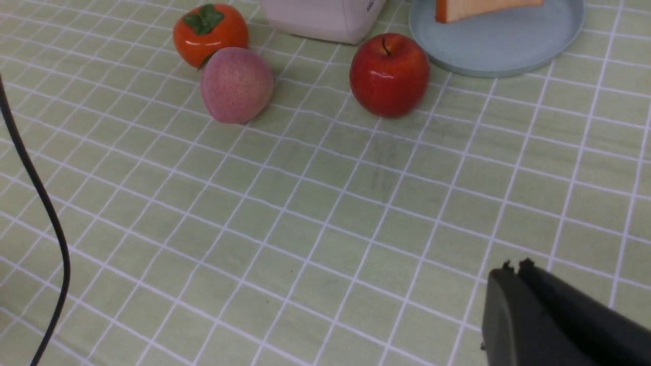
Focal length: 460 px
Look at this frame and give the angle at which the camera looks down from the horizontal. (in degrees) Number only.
55
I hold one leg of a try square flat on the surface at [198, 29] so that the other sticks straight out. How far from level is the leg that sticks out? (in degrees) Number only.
83
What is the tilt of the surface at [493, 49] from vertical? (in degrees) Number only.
90
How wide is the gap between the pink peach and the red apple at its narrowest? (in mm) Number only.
93
